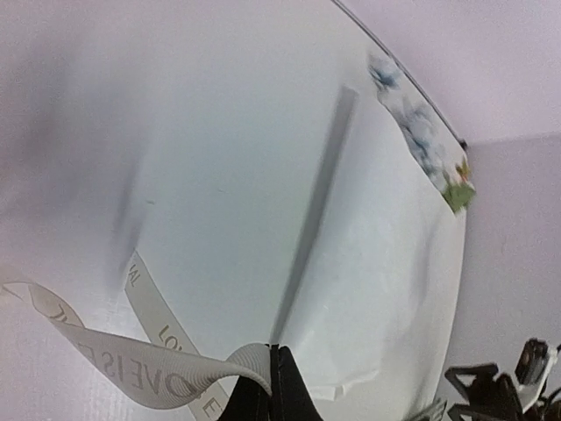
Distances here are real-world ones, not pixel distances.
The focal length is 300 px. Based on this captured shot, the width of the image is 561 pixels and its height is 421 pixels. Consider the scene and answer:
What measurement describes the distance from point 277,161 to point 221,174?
6.7 cm

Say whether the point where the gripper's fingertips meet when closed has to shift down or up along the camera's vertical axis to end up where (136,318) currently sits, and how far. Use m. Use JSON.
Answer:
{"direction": "down", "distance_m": 0.038}

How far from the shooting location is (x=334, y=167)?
35.6 centimetres

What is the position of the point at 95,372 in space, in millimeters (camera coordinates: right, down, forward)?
(-141, 133, 183)

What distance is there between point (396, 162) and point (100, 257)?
31.7 centimetres

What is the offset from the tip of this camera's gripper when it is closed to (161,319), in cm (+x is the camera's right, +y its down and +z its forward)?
(-9.0, 4.1, 12.4)

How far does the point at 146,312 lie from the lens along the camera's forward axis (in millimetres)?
211

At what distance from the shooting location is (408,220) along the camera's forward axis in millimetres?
350

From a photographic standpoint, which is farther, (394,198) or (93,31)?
(394,198)

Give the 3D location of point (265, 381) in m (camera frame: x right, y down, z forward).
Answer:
(-0.002, 0.047, 0.070)

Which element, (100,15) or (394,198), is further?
(394,198)

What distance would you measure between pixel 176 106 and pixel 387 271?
0.289 metres

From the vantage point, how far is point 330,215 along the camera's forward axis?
30.6cm

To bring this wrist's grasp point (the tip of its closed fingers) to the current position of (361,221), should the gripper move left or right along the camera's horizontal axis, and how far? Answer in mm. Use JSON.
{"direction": "right", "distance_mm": 92}

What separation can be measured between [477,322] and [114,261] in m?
0.812

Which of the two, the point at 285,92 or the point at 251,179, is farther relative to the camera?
the point at 285,92

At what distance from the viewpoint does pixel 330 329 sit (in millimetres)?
289

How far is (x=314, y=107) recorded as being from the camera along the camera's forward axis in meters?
0.339

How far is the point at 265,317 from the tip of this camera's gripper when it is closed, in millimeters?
200

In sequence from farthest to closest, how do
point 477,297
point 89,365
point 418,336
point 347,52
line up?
point 477,297 → point 418,336 → point 347,52 → point 89,365

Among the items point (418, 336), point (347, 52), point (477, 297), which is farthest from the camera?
point (477, 297)

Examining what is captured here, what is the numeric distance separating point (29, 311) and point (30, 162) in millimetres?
108

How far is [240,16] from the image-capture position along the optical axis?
0.280 meters

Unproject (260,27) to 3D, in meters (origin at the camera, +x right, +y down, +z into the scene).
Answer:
(-0.014, -0.199, 0.295)

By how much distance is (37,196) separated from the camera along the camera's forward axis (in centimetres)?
16.8

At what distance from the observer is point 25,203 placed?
0.531ft

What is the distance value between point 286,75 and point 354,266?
0.222 meters
